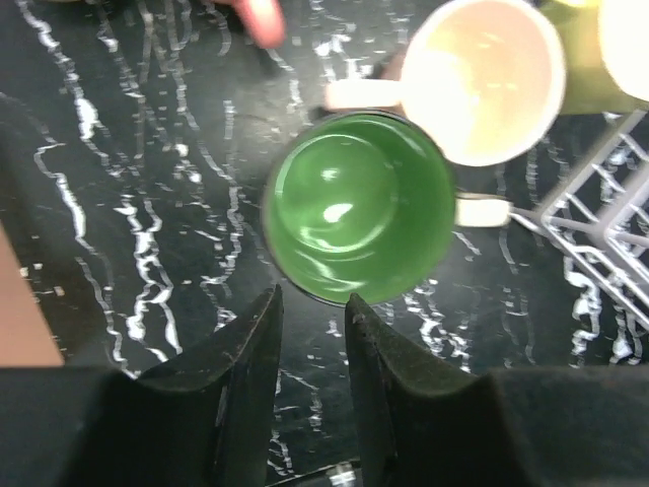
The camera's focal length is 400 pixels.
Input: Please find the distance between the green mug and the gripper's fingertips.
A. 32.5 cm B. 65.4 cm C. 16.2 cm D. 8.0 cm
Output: C. 16.2 cm
